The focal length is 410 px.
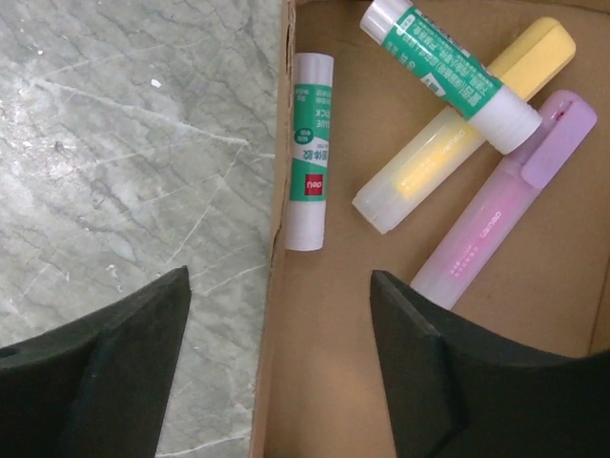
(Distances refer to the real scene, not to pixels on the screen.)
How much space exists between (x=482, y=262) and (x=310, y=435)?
0.128 m

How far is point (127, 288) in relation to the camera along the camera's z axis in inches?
7.70

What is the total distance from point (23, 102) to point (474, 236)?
0.208 metres

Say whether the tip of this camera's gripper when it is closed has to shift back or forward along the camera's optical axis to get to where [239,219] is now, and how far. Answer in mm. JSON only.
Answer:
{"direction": "forward", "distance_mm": 46}

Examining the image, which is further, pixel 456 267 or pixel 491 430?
pixel 456 267

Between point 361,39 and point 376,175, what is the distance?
0.196ft

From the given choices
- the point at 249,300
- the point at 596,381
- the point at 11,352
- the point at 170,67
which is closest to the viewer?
the point at 596,381

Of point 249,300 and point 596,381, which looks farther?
point 249,300

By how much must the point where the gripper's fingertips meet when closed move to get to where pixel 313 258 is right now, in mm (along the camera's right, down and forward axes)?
(13, -4, 52)

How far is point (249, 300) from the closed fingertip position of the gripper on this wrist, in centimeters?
6.0

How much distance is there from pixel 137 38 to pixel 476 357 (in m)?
0.177

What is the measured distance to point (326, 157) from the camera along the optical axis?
175mm

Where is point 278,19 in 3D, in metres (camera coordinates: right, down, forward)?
(-0.011, -0.091, 0.178)

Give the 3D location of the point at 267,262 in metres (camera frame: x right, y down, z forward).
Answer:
(-0.019, 0.016, 0.201)

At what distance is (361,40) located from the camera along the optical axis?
182 millimetres

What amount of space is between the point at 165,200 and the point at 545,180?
0.567 feet

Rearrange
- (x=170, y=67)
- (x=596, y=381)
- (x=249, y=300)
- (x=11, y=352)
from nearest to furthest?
1. (x=596, y=381)
2. (x=11, y=352)
3. (x=170, y=67)
4. (x=249, y=300)

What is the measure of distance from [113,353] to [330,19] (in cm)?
15.8

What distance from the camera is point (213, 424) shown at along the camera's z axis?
8.53 inches

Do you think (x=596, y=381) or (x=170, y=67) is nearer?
(x=596, y=381)

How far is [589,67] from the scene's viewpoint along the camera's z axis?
197 mm

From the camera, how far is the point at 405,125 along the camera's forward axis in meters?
0.193

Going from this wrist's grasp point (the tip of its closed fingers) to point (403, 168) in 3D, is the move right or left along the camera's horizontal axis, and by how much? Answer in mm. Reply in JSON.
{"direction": "right", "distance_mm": 52}

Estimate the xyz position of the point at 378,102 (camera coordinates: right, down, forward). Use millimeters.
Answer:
(34, -58, 189)

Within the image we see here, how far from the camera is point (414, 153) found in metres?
0.182

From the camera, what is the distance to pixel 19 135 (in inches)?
6.91

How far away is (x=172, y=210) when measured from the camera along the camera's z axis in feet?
0.623
